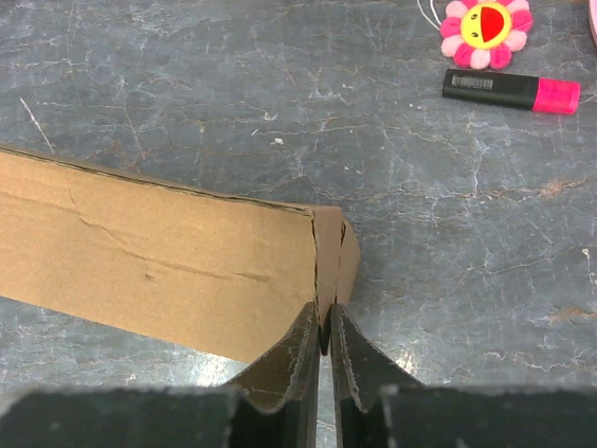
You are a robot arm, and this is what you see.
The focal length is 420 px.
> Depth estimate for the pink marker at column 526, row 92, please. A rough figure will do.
33 centimetres
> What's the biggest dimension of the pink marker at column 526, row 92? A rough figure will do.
10 centimetres
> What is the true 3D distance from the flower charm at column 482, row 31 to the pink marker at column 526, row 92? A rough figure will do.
6 centimetres
